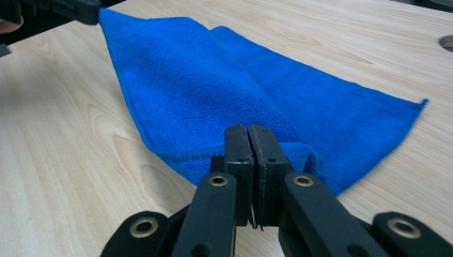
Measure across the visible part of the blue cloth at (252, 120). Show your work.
Actual size: about 25.0 cm
Endpoints: (116, 71), (373, 165)
Apparent size = sqrt((373 - 116)^2 + (165 - 71)^2) = 274 px
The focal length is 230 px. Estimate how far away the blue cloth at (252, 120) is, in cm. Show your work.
Depth = focal length * actual size / apparent size = 230 * 25.0 / 274 = 21.0 cm
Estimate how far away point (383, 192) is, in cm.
18.0
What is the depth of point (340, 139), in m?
0.21
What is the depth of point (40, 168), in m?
0.23
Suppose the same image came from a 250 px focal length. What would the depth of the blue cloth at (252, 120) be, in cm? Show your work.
Depth = focal length * actual size / apparent size = 250 * 25.0 / 274 = 22.8 cm
